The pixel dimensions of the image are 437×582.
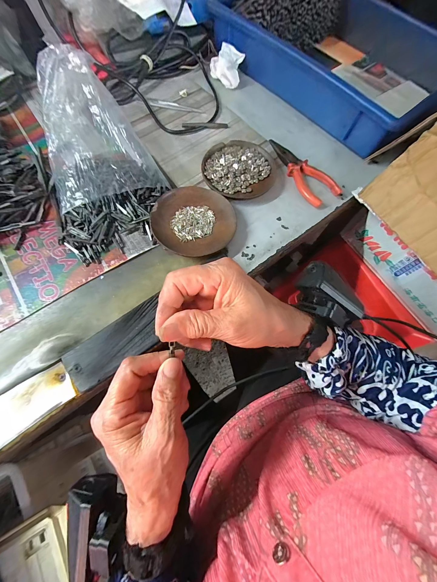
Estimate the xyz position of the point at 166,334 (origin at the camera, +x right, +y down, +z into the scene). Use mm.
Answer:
(-36, 31, 161)

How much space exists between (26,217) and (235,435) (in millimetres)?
420

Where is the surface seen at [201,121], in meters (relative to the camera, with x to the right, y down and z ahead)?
(-0.031, -0.302, 0.408)

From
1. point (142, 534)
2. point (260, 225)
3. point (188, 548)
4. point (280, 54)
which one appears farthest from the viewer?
point (280, 54)

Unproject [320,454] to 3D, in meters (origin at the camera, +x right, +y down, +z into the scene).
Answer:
(0.094, 0.152, 0.212)

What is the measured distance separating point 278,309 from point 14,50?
2.026 feet

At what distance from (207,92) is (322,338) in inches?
19.33

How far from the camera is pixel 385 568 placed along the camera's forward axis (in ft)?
0.43

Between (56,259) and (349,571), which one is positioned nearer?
(349,571)

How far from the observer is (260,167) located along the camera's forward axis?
0.36 m

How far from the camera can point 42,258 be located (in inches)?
11.96

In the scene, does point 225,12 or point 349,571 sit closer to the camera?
point 349,571

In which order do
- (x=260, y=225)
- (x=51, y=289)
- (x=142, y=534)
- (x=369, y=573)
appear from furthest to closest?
(x=260, y=225), (x=51, y=289), (x=142, y=534), (x=369, y=573)

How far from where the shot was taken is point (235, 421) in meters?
0.35

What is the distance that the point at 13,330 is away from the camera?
0.881ft

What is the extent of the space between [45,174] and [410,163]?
1.670 ft

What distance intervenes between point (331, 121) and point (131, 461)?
53.9cm

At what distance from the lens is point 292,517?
0.18 m

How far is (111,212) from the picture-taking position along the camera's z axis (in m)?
0.32

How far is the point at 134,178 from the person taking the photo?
12.66 inches

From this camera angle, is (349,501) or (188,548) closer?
(349,501)

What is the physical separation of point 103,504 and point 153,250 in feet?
0.84

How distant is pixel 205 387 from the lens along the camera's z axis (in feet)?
2.79
